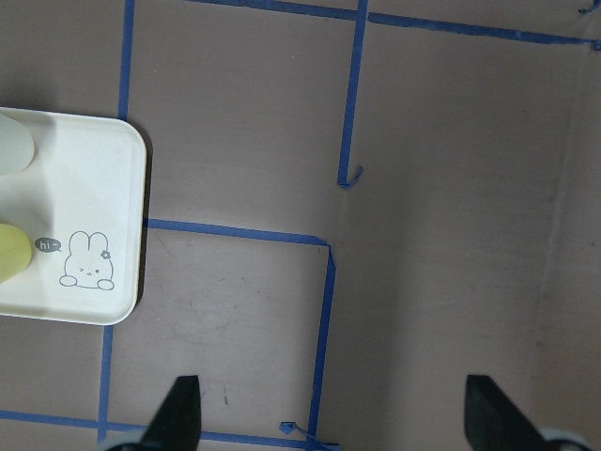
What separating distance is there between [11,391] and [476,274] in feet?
1.783

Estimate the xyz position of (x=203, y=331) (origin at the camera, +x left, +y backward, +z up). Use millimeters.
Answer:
(112, -490, -117)

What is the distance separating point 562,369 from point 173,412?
0.519 metres

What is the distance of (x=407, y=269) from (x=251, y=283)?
174 mm

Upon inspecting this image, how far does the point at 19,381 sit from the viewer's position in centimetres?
49.4

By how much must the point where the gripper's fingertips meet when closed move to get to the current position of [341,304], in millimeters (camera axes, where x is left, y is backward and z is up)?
(-31, -328, -29)

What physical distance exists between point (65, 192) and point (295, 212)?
9.81 inches

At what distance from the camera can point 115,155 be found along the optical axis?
0.465 m

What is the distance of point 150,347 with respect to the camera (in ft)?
1.610

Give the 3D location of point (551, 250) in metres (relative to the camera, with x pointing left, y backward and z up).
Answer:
(-0.277, -0.484, -0.026)

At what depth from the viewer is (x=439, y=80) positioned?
1.516 ft

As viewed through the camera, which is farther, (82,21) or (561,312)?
(561,312)

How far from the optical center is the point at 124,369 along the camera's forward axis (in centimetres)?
49.3

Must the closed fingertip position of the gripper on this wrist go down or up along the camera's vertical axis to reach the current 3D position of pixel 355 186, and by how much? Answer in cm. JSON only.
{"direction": "up", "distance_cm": 10.2}

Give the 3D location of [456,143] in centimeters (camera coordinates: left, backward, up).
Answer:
(-16.6, -47.0, 9.1)

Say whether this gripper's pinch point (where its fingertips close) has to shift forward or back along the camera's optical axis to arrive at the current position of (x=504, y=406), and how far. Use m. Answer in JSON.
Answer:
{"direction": "back", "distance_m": 0.038}

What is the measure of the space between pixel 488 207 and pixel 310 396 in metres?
0.293

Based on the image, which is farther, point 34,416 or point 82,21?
point 34,416

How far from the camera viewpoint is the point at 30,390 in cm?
49.5

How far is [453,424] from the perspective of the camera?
0.506 meters

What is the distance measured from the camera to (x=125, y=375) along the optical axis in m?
0.494

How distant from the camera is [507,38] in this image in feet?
1.505

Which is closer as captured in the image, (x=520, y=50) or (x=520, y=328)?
(x=520, y=50)

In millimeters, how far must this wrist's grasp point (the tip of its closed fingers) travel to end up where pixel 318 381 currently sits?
357

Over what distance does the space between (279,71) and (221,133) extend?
90mm
